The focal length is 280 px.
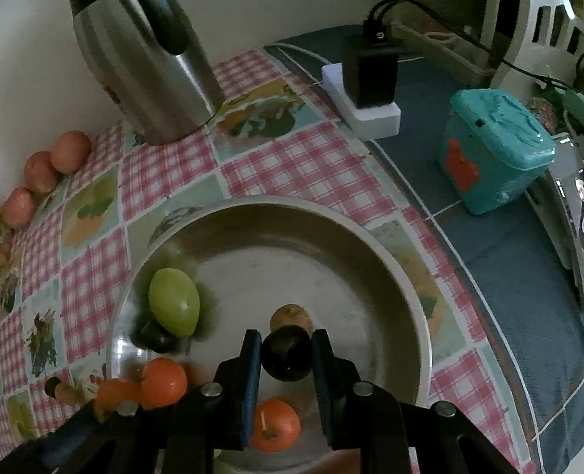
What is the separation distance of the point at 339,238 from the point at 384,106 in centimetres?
14.9

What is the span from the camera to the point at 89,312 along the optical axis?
0.222 meters

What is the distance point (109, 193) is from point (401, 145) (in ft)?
1.114

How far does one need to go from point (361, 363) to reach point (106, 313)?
0.237m

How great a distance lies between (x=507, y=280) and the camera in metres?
0.173

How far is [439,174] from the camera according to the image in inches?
8.85

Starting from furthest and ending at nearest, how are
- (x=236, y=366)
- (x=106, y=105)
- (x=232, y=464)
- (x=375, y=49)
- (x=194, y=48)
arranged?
1. (x=106, y=105)
2. (x=194, y=48)
3. (x=375, y=49)
4. (x=232, y=464)
5. (x=236, y=366)

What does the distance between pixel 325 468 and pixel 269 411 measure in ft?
0.201

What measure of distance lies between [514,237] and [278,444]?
251 millimetres

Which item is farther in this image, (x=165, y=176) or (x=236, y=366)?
(x=165, y=176)

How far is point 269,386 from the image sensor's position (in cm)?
17.2

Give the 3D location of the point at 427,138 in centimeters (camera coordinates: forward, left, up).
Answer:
(24.5, -13.8, 10.5)

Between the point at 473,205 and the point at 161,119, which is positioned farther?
the point at 161,119

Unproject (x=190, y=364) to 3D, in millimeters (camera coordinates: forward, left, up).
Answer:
(185, 79, -98)

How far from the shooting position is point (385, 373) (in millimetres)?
155

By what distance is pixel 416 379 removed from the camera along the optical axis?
132 millimetres

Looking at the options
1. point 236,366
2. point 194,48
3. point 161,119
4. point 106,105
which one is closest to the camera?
point 236,366

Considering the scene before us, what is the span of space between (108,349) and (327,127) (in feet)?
0.944

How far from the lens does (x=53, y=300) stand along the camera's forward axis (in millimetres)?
239

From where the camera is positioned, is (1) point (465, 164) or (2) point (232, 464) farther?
(1) point (465, 164)

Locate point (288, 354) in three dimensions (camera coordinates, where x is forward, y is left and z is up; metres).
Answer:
(0.111, 0.001, -0.051)

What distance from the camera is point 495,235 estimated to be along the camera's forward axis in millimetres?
191

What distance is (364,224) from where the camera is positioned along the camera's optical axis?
0.700 feet
